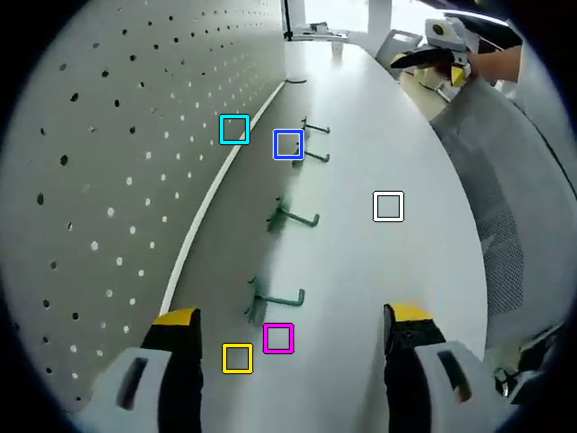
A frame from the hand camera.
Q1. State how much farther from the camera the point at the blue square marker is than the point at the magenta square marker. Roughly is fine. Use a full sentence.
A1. The camera's distance to the point at the blue square marker is greater than its distance to the point at the magenta square marker by 123 millimetres.

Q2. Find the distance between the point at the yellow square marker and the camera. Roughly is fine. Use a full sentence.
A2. Looking through the camera, the point at the yellow square marker is about 125 millimetres away.

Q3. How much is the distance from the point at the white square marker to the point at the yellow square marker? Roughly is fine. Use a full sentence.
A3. The Euclidean distance from the point at the white square marker to the point at the yellow square marker measures 213 millimetres.

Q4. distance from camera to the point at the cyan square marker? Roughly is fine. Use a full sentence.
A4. The point at the cyan square marker lies at roughly 238 millimetres from the camera.

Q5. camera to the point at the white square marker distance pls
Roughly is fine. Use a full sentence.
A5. Relative to the camera, the point at the white square marker sits at a depth of 193 millimetres.

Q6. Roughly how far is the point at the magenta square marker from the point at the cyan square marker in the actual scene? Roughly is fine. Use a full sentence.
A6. The Euclidean distance from the point at the magenta square marker to the point at the cyan square marker measures 256 millimetres.

